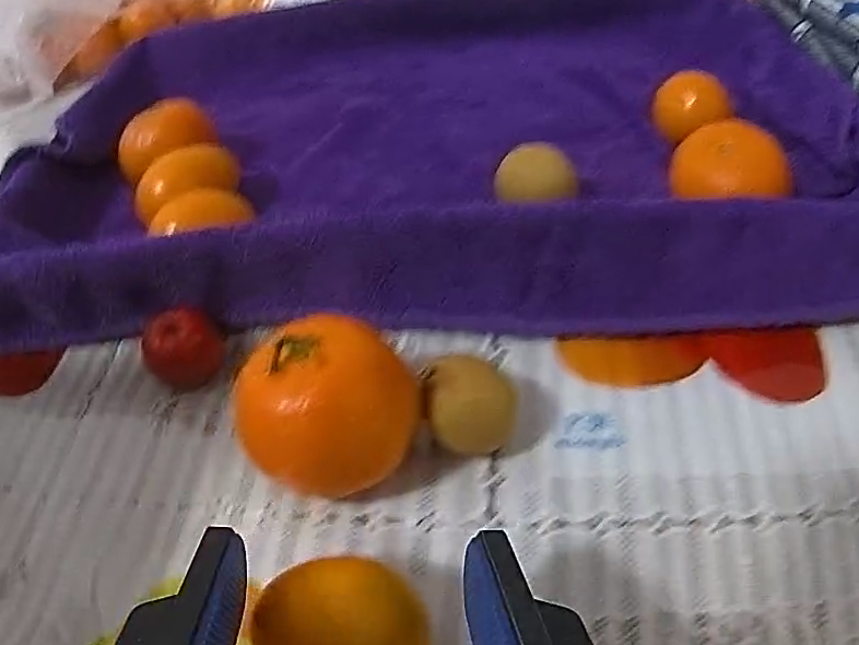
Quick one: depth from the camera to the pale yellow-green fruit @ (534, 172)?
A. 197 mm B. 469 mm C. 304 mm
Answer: A
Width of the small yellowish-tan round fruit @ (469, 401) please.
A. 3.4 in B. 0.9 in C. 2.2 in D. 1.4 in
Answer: B
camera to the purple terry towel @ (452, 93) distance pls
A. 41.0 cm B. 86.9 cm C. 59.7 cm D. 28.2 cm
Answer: D
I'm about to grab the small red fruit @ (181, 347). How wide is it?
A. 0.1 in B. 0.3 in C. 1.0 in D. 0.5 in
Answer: C
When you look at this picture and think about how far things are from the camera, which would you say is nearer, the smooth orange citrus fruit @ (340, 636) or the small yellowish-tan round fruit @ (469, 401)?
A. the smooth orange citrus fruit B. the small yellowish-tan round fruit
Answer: A
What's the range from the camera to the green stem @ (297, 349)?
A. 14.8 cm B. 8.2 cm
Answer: A
